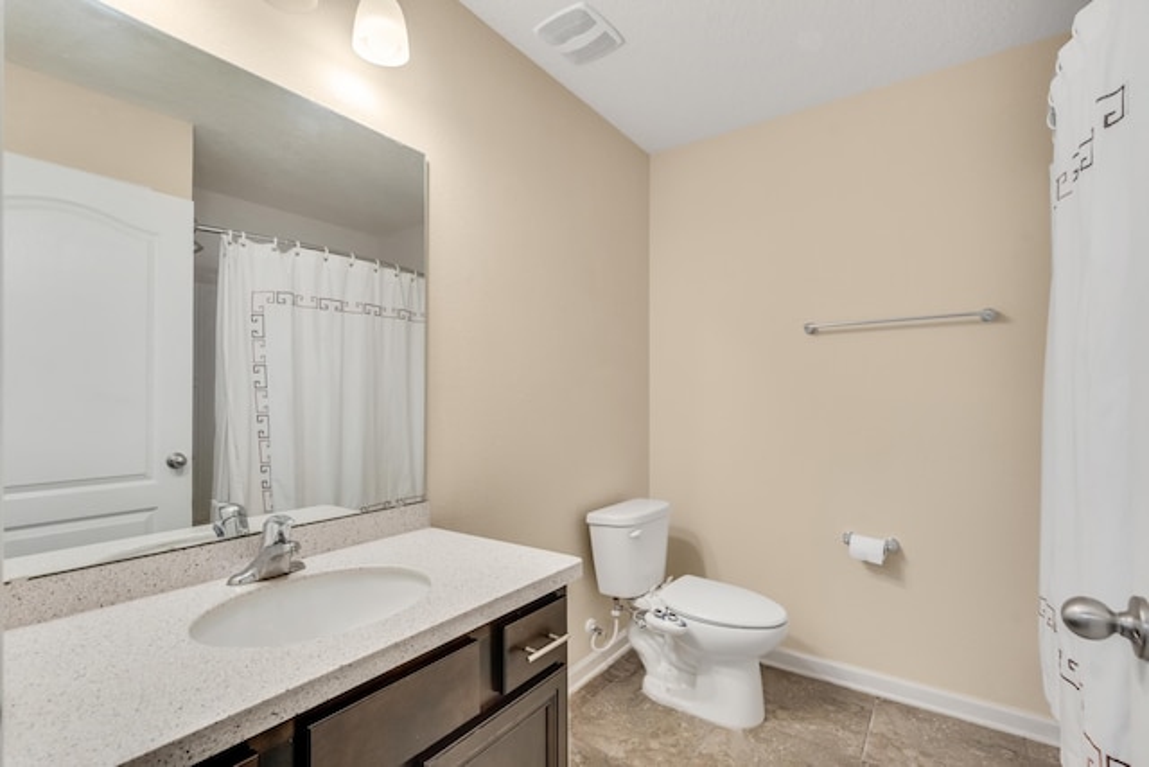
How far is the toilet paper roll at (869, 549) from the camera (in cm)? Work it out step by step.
Edges: (847, 545), (886, 553)
True span ≈ 14.6 cm
Apparent span = √((886 − 847)² + (553 − 545)²) = 40 px
Focal length ≈ 580 px
Distance from the camera = focal length × true span / apparent span = 580 × 14.6 / 40 = 211.7 cm
